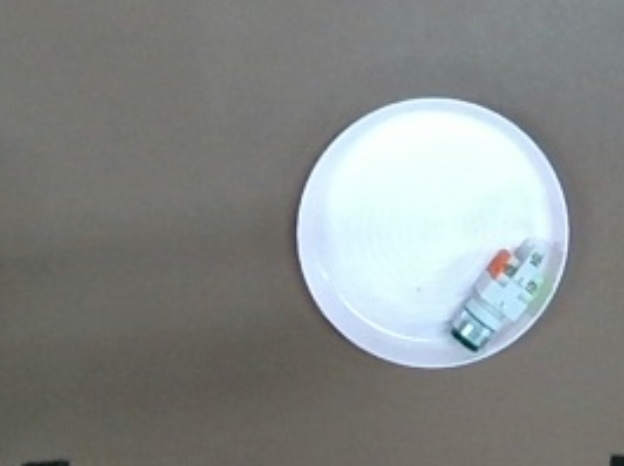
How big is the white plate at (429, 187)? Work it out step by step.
Physical size ≈ 18.5 cm
Opposite edges: (297, 233), (568, 233)
Size in the image = 568 − 297 = 271 px
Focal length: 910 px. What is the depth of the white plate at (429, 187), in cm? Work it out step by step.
Distance from the camera = focal length × physical size ÷ size in the image = 910 × 18.5 ÷ 271 = 62.1 cm
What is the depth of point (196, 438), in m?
0.640
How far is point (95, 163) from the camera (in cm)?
63.0
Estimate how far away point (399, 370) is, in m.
0.640
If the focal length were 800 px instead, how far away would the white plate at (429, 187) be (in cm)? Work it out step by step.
Distance from the camera = focal length × physical size ÷ size in the image = 800 × 18.5 ÷ 271 = 54.6 cm
